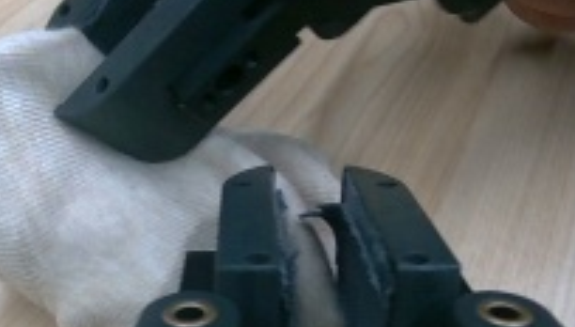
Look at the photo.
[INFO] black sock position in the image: not visible
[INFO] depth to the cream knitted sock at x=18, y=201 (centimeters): 9.2
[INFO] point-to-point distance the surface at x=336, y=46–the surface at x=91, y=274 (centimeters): 11.5
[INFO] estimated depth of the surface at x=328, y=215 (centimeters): 10.5
